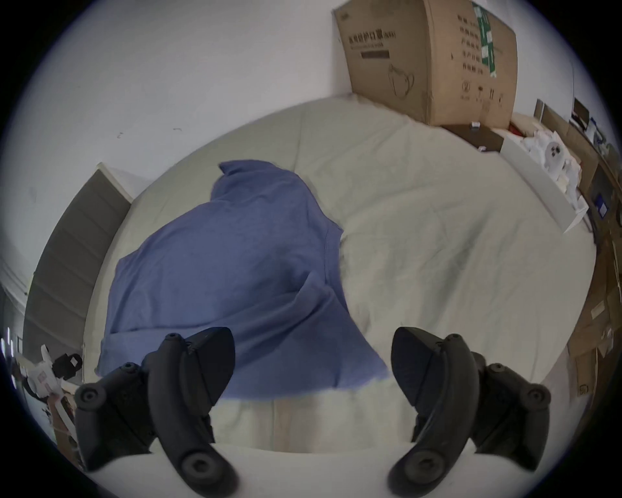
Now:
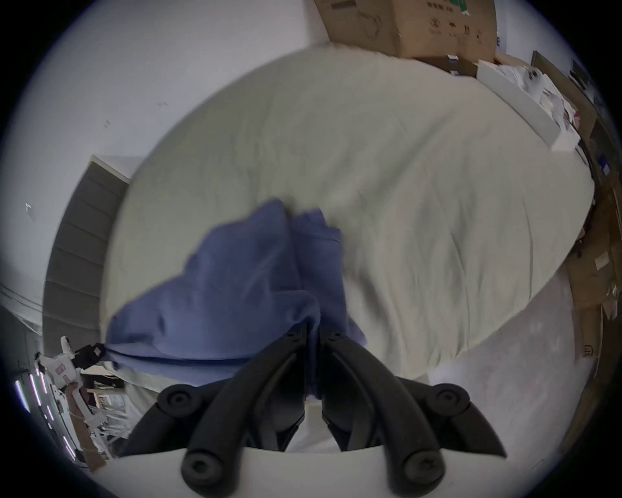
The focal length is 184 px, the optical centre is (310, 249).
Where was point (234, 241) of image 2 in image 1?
[261, 349]
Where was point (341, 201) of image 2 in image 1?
[381, 326]
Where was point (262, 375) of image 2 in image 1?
on the gripper
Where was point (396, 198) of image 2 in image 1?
[433, 325]
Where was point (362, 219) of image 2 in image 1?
hidden
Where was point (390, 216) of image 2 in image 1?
hidden
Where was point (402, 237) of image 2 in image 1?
hidden
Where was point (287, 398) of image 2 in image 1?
on the gripper
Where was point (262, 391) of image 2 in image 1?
on the gripper
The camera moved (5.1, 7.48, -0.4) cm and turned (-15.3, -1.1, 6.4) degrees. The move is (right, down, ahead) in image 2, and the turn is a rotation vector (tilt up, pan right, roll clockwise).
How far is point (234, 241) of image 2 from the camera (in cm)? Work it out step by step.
Match in image 1: (261, 349)
Lens distortion: too large to triangulate
Estimated depth ≈ 21.1 cm
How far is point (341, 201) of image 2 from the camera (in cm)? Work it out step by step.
Match in image 1: (381, 326)
Lens distortion: too large to triangulate
Estimated depth ≈ 19.1 cm
